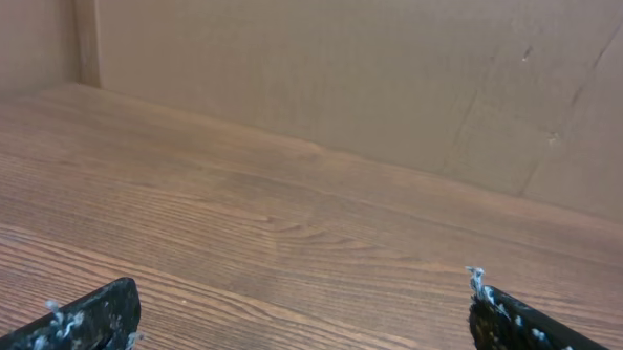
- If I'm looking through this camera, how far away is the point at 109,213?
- about 36.0 centimetres
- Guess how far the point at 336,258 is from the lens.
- about 36.9 centimetres
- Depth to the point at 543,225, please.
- about 52.5 centimetres
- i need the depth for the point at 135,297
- about 9.5 centimetres
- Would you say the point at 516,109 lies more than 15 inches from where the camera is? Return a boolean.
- true
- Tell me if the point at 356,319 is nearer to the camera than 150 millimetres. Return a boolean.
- false
